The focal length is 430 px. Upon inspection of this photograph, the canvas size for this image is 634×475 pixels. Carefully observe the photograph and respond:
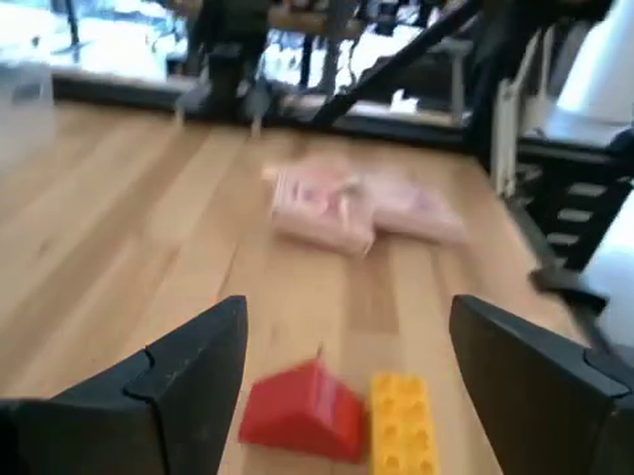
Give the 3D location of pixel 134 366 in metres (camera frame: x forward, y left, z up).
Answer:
(0.068, 0.029, -0.021)

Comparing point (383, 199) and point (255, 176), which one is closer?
point (383, 199)

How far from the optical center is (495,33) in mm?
510

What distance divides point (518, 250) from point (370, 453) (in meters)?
0.27

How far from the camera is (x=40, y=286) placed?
0.975 feet

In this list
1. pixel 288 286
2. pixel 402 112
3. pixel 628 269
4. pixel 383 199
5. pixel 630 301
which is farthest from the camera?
pixel 628 269

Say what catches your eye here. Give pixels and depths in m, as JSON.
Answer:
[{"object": "red brick", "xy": [304, 405], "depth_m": 0.207}]

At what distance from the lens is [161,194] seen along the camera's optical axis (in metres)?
0.42

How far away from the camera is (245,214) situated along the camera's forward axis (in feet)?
1.34

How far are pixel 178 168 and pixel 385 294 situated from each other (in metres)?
0.27

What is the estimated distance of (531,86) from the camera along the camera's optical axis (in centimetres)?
55.4

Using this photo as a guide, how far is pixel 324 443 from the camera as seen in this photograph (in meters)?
0.21

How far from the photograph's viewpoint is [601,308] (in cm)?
35.3

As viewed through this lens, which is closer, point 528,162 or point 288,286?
point 288,286

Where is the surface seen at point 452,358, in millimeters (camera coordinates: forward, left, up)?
(288, -92, -82)

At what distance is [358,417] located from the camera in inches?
9.06

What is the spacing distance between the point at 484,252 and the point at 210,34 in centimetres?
41.7

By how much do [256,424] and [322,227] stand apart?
7.05 inches
